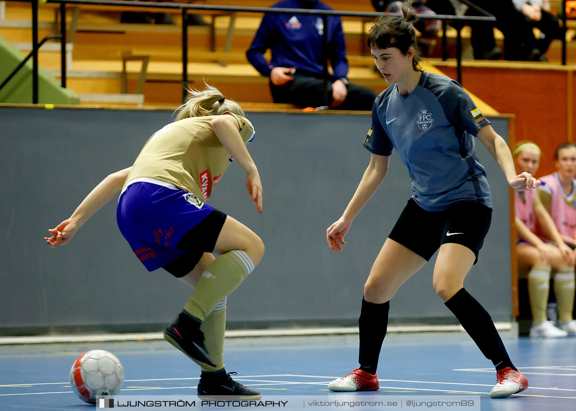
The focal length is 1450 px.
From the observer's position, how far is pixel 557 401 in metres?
6.55

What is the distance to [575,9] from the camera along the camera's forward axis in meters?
19.0

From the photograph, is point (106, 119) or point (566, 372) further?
point (106, 119)

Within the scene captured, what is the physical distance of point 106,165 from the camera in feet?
40.8

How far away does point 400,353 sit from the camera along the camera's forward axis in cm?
1130

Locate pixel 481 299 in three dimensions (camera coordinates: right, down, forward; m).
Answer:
(1.86, 0.90, 13.93)

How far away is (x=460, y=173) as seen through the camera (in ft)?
23.5

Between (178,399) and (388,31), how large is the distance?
2008 mm

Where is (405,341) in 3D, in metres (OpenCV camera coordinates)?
(1.07, 1.23, 13.19)

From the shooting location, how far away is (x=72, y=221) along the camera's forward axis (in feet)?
22.9

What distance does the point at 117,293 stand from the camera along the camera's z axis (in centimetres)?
1236

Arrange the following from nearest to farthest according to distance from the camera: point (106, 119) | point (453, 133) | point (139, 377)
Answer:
point (453, 133)
point (139, 377)
point (106, 119)

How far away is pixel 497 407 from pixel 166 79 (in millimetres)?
9938

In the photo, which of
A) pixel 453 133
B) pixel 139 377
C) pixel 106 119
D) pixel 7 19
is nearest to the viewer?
pixel 453 133

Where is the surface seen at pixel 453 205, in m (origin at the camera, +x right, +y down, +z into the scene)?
(0.82, 0.00, 7.21)

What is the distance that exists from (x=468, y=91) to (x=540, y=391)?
29.0ft

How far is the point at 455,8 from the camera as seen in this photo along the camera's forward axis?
16.2m

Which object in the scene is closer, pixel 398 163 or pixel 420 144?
pixel 420 144

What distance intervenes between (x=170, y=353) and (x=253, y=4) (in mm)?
9098

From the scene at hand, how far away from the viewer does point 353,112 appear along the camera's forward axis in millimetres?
13562

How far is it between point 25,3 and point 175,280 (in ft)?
19.3

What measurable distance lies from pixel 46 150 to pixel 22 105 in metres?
0.44

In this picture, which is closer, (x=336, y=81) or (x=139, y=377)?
(x=139, y=377)
